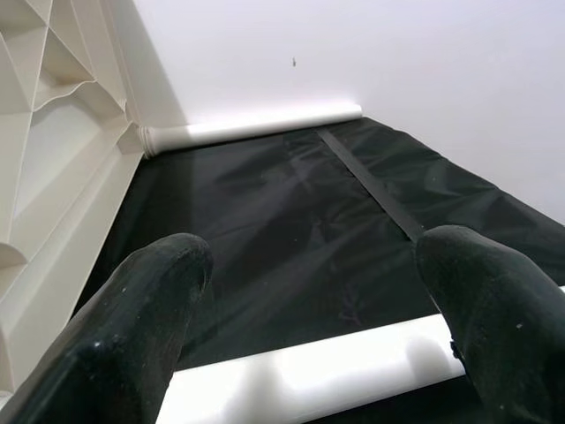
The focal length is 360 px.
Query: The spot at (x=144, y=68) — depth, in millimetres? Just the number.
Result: 535
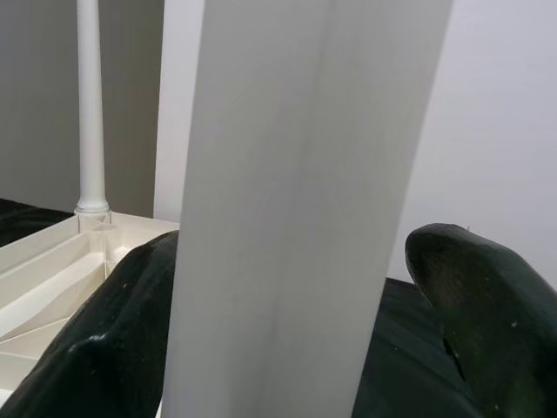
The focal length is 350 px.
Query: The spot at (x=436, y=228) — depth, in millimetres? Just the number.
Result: 91
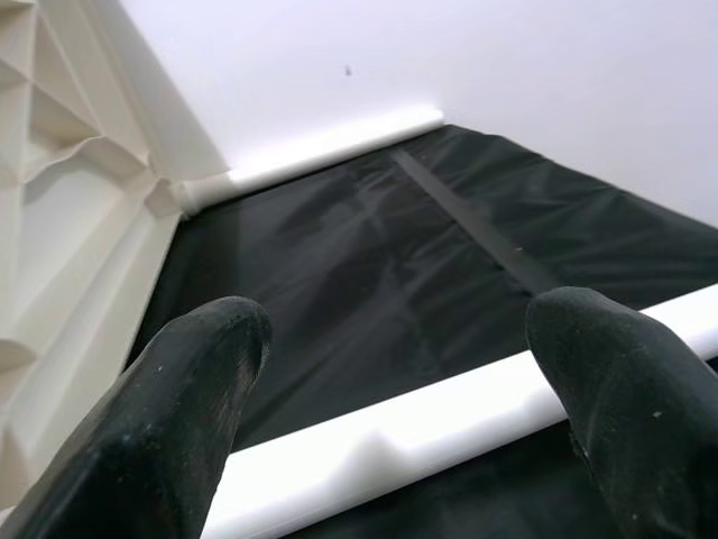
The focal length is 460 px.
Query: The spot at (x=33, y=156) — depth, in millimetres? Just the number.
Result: 328
